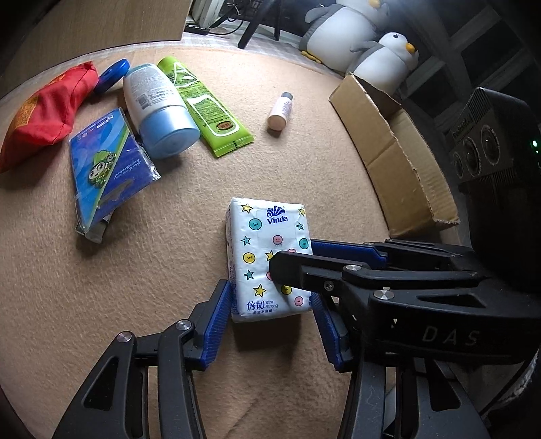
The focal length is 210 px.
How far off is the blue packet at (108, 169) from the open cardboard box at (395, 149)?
around 277 millimetres

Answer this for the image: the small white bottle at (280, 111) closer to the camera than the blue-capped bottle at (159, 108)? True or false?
false

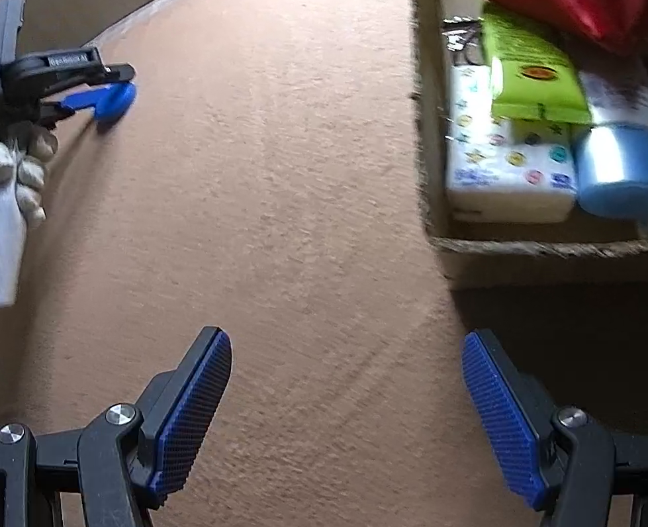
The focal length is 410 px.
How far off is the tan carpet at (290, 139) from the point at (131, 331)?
around 164 millimetres

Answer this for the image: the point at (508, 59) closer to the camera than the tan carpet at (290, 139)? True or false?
true

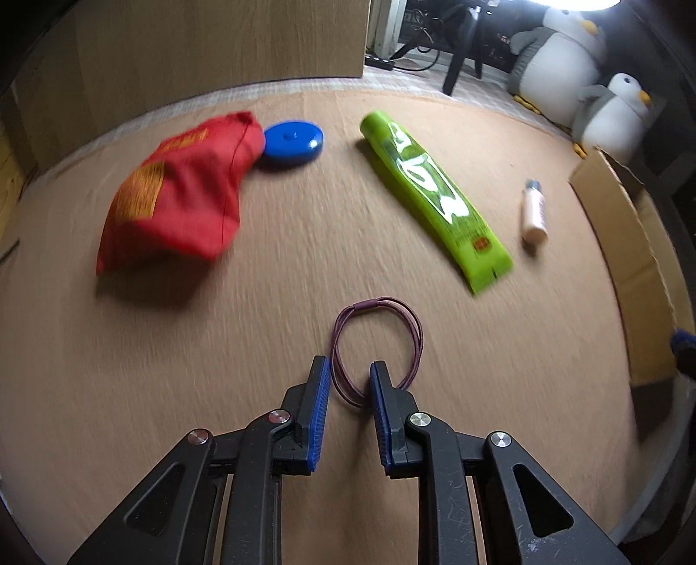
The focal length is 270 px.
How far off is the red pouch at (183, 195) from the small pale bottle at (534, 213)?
around 237 millimetres

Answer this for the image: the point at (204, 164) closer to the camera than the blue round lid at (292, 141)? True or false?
true

